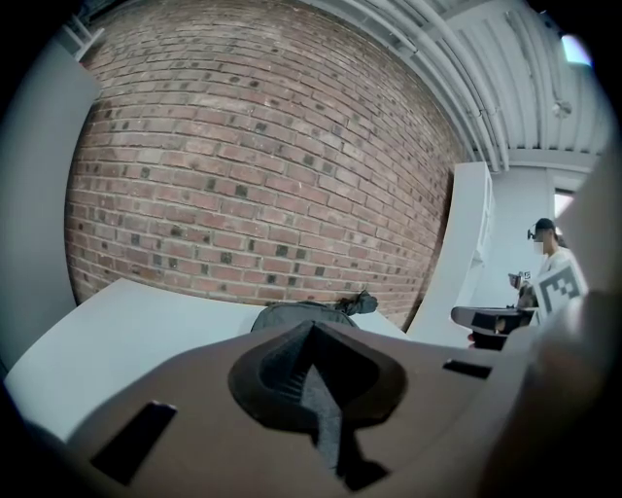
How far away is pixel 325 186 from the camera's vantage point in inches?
21.73

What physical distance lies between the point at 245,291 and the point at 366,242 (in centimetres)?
58.7

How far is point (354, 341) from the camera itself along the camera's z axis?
2.93 inches

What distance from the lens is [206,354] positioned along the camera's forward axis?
54mm

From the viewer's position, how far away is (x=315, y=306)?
480 mm

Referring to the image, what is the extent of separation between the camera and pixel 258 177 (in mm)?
460

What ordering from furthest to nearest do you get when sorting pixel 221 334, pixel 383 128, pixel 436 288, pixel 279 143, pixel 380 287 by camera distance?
pixel 436 288 → pixel 380 287 → pixel 383 128 → pixel 279 143 → pixel 221 334

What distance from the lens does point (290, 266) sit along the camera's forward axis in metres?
0.577

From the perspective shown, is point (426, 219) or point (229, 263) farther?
point (426, 219)

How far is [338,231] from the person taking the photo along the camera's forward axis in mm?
621

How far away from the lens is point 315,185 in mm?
537

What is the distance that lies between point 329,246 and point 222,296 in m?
0.482

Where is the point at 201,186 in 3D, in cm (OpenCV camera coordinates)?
(-36.1, -20.6, 40.0)

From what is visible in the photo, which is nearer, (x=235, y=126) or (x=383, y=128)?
(x=235, y=126)

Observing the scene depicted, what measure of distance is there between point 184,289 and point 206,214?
0.982 feet

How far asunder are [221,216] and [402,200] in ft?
2.894

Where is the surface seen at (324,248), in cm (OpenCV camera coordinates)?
(5.7, 0.1, 61.4)
